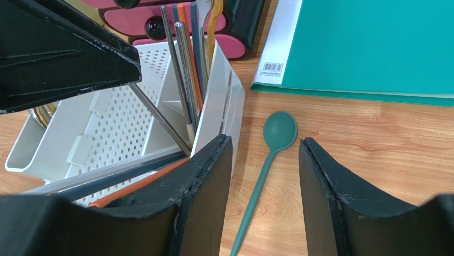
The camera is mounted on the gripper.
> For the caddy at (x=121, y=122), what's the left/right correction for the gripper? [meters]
left: 0.17 m
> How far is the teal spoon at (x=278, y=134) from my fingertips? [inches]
9 in
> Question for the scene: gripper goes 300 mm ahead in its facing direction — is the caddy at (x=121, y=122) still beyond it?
no
